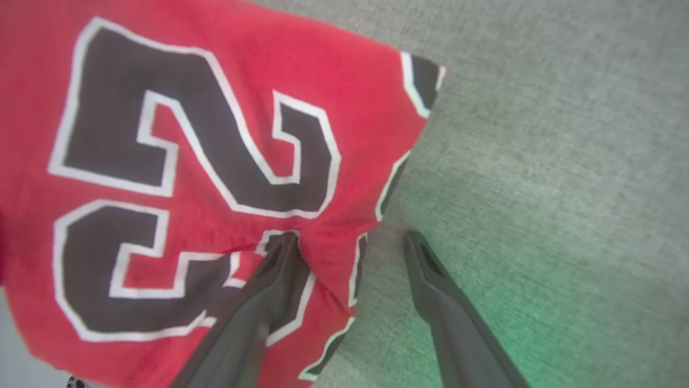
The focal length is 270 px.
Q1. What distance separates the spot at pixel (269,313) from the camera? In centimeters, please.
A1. 8.1 centimeters

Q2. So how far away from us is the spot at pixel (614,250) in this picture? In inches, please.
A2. 3.2 inches

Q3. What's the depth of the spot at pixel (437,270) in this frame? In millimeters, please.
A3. 80 millimeters

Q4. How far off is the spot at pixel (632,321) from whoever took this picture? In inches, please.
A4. 3.1 inches

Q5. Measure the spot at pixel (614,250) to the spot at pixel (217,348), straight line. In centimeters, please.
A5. 11.8 centimeters

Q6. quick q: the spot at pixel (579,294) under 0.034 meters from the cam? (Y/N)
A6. N

